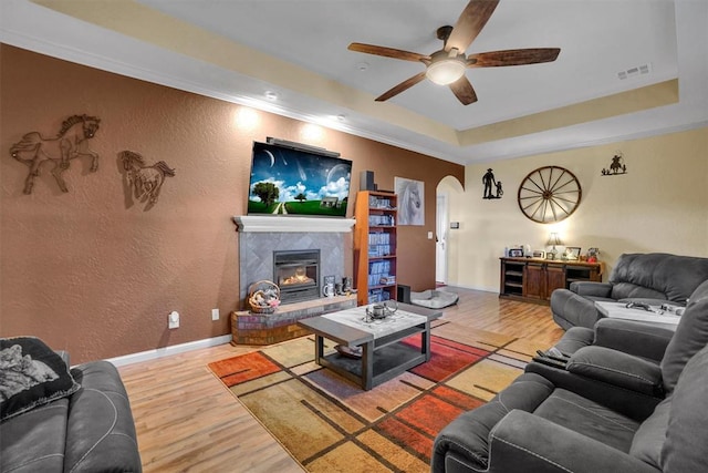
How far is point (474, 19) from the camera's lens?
214 centimetres

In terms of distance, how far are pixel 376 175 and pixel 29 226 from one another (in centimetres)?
407

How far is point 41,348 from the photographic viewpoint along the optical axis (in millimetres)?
1629

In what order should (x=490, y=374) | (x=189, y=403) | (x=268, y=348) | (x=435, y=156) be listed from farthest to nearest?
(x=435, y=156) → (x=268, y=348) → (x=490, y=374) → (x=189, y=403)

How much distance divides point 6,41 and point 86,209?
4.47ft

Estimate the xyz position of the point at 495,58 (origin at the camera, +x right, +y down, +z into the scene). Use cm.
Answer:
(113, -142, 259)

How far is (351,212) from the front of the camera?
488 cm

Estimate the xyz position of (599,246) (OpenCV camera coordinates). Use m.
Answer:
(4.09, 0.17, 5.40)

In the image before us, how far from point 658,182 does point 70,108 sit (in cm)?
732

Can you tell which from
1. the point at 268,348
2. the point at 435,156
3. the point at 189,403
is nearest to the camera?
the point at 189,403

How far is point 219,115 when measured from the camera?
3566 millimetres

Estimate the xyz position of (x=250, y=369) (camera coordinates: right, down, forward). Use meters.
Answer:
(-0.94, 1.21, 2.95)

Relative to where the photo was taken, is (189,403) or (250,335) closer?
(189,403)

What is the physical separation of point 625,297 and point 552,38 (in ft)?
9.96

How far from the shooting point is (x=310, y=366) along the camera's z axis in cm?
301

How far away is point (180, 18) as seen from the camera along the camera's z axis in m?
2.77

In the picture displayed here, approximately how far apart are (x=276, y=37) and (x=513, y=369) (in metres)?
3.78

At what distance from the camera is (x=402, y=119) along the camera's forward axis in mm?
4727

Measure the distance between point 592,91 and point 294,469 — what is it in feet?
16.9

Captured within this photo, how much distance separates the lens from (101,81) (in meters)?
2.89

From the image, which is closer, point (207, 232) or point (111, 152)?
point (111, 152)

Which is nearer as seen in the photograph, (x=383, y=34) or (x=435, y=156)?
(x=383, y=34)

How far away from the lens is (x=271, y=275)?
396cm
